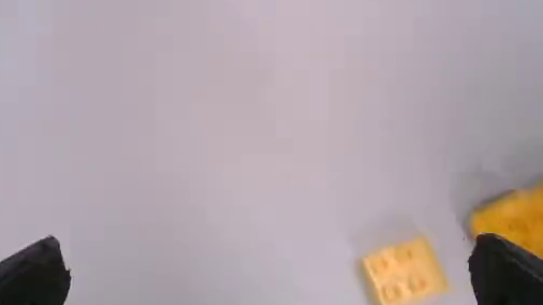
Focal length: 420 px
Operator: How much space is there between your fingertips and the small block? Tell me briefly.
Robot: Approximately 17.8 centimetres.
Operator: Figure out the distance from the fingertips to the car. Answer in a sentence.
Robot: I'd put it at 22.7 centimetres.
